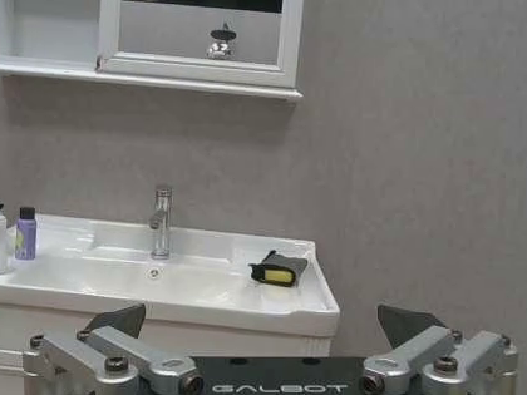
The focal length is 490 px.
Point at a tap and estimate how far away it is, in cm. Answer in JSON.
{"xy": [159, 222], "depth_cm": 118.0}
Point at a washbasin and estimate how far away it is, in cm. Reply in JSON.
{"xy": [92, 266], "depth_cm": 124.2}
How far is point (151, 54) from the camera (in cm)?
121.8
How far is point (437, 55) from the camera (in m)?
1.277
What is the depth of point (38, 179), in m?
1.351
